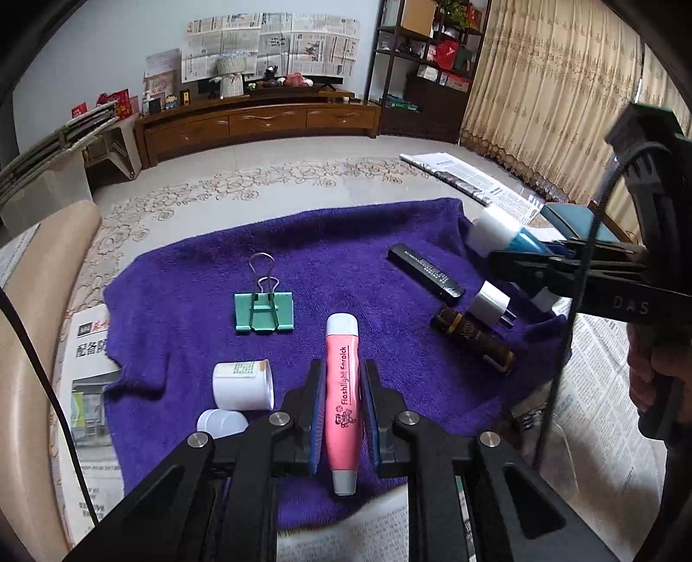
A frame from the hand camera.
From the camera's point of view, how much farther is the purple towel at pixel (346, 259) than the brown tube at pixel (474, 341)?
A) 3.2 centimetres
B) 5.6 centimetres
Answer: B
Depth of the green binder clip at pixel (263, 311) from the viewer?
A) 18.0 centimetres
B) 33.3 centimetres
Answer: A
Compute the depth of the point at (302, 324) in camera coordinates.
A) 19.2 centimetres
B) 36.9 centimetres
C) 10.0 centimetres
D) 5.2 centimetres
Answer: A
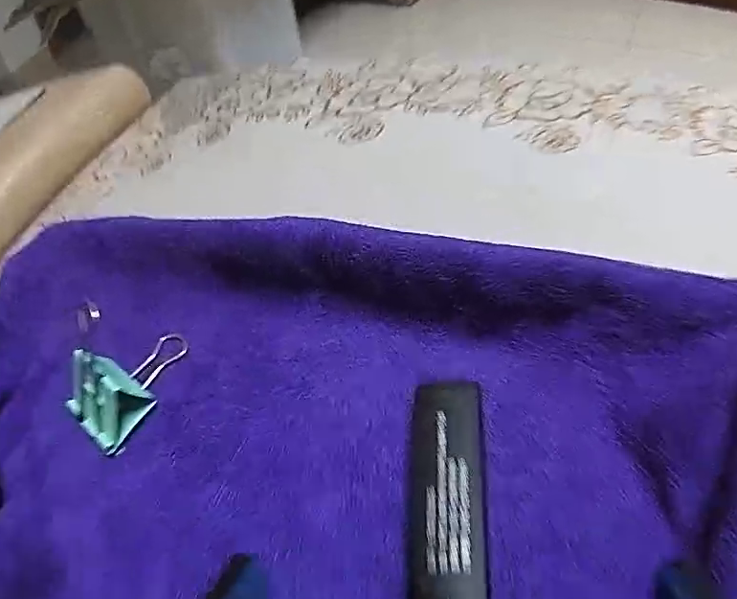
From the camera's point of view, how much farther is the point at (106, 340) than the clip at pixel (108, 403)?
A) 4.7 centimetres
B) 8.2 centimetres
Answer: A
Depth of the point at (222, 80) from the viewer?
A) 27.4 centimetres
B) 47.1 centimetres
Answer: B
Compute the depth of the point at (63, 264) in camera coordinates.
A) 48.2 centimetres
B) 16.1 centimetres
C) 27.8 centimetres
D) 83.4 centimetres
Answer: C
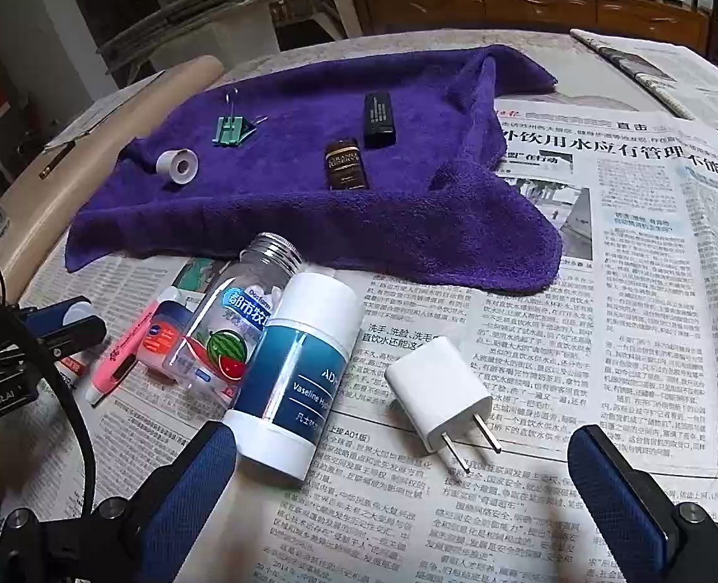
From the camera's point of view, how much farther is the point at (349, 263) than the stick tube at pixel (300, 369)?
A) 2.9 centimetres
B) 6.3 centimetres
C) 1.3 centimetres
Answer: B
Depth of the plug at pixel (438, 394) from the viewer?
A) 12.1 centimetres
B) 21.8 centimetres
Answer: A
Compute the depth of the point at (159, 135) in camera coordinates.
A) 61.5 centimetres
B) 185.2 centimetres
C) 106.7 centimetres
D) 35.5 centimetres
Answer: D
